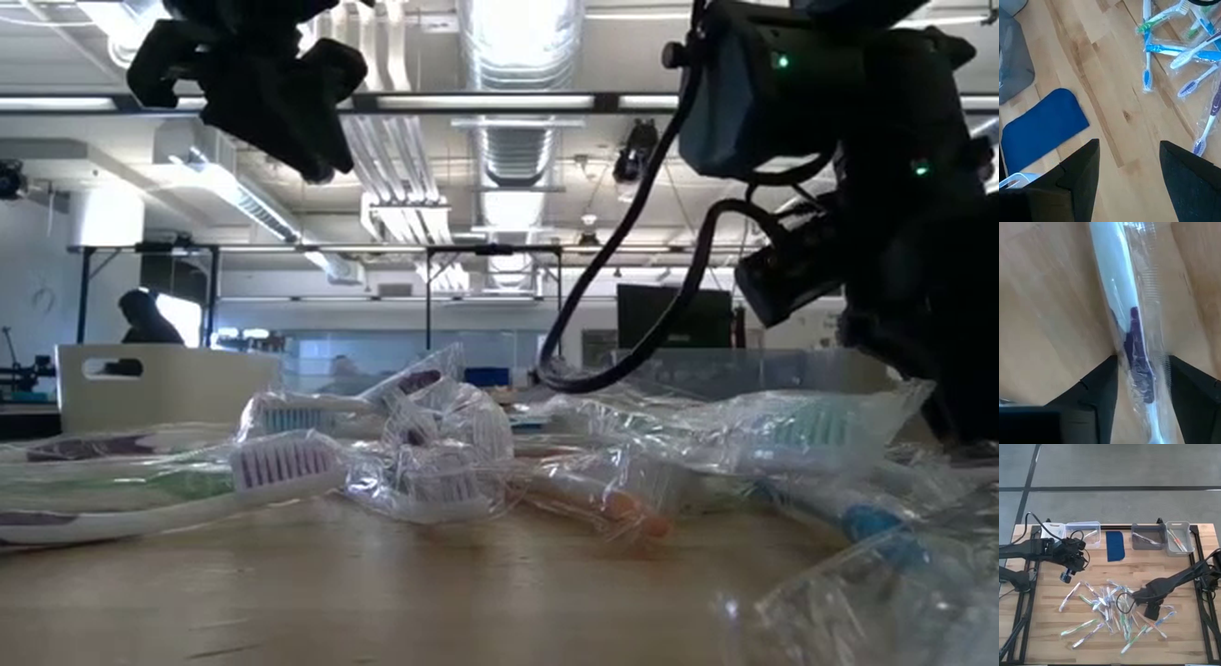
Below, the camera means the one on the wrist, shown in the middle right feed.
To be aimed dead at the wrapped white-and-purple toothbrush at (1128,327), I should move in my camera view up.
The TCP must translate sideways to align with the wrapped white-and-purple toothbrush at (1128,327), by one centimetre to the left.
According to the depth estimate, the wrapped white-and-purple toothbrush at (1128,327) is nine centimetres from the camera.
